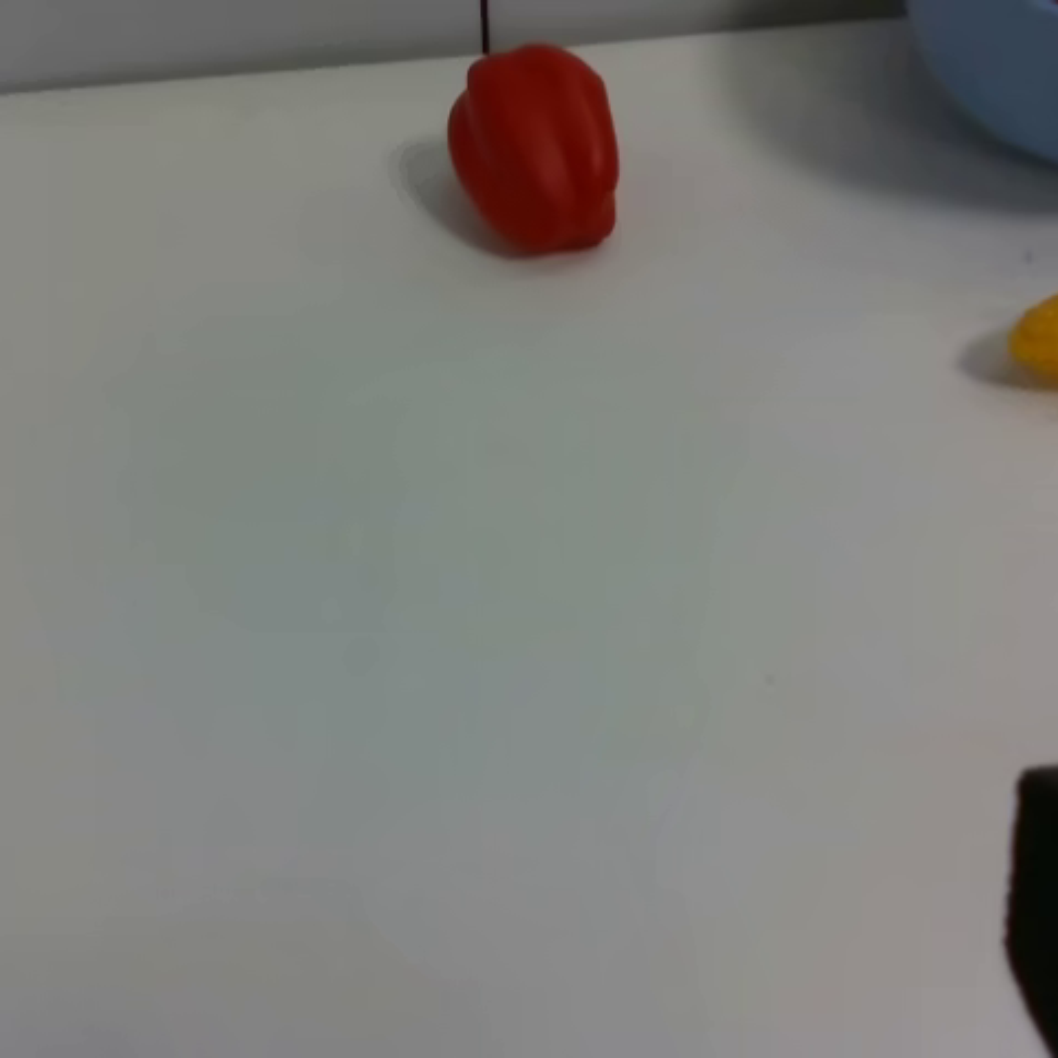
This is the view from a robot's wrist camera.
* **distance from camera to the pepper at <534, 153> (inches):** 21
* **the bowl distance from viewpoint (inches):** 20
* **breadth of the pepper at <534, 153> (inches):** 3
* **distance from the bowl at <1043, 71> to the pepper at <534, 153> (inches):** 7
